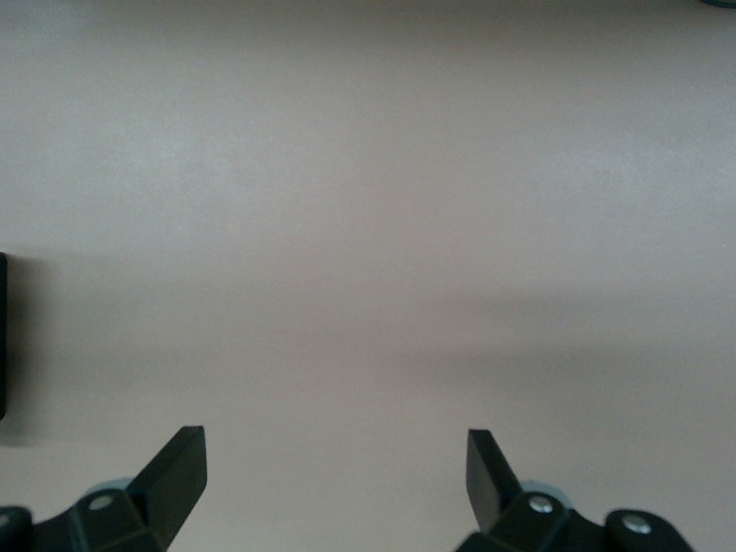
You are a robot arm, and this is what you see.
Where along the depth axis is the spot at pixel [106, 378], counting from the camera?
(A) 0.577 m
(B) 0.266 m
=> (A) 0.577 m
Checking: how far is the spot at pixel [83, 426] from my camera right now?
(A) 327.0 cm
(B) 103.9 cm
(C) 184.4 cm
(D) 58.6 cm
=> (D) 58.6 cm
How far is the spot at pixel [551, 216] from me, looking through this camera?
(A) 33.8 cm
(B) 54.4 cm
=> (B) 54.4 cm
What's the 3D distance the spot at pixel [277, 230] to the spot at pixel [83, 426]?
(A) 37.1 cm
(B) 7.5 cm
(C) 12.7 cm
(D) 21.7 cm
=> (A) 37.1 cm
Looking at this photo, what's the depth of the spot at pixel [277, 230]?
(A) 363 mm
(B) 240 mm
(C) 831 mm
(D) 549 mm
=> (D) 549 mm
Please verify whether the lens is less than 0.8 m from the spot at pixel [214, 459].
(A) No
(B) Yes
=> (B) Yes
